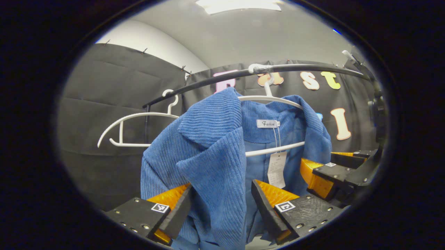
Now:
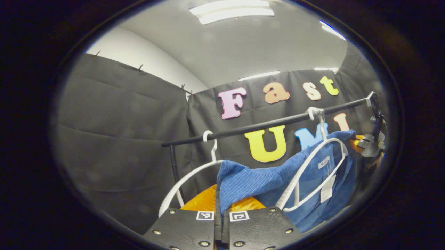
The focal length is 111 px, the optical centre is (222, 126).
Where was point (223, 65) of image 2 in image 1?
[229, 51]
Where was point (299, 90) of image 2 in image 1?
[295, 78]
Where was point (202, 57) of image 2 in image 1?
[209, 42]
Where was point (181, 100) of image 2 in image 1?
[179, 79]
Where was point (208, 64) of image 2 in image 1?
[215, 49]
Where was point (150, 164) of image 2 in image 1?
[139, 131]
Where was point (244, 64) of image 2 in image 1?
[251, 51]
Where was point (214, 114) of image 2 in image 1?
[207, 92]
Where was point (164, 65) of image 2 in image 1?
[170, 48]
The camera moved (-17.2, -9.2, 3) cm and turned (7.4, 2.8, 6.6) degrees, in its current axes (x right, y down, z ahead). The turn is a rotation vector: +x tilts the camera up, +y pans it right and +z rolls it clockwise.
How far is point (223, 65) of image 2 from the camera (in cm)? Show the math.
Match in image 1: (229, 51)
Lens distortion: too large to triangulate
Depth ≈ 225.6 cm
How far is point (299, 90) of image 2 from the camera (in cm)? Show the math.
Match in image 1: (295, 78)
Lens distortion: too large to triangulate
Depth ≈ 86.7 cm
